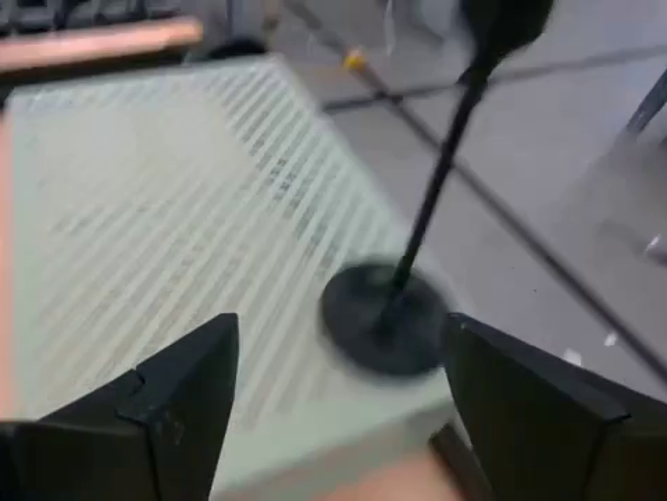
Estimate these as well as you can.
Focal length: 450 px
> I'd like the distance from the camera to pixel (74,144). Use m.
0.276 m
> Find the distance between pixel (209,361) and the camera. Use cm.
8.0 cm
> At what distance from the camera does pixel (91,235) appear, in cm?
23.1 cm
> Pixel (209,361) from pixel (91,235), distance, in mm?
186 mm
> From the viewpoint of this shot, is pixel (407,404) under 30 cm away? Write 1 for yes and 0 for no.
1
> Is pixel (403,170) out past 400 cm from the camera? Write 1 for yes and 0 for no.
0
